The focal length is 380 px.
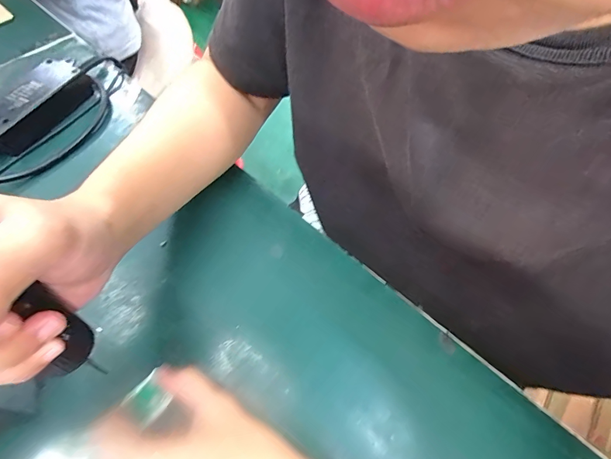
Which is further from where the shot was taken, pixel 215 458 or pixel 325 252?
pixel 325 252

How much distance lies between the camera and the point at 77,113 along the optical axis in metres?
0.409

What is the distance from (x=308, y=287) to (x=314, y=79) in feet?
0.555

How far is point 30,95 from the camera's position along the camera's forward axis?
1.251 feet

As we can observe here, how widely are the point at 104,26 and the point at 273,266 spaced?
69.1 cm

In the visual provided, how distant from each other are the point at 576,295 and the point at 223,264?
0.832 ft

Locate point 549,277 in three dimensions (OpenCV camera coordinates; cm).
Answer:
(15.3, 3.0, 23.9)

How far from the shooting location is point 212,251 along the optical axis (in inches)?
13.23

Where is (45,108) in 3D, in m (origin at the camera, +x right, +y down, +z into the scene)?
(-0.271, -0.126, 0.387)

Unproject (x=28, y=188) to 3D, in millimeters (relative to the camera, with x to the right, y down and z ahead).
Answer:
(-268, -40, 360)

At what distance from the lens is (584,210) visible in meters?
0.194

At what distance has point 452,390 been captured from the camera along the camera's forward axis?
0.910ft

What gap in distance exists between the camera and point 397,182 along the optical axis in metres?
0.298

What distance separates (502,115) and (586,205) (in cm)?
6.1

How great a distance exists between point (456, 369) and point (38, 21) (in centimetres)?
63.9

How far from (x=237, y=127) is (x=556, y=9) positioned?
1.001ft

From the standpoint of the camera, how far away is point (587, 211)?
19.3 centimetres

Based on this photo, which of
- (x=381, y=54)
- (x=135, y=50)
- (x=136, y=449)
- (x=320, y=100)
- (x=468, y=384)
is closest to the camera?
(x=136, y=449)

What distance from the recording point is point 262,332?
295mm

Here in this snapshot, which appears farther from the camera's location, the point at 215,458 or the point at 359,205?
the point at 359,205

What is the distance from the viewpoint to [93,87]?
426 millimetres

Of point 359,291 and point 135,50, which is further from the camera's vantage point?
point 135,50

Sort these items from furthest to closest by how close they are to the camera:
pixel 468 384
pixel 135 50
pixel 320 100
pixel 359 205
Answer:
pixel 135 50 → pixel 359 205 → pixel 320 100 → pixel 468 384
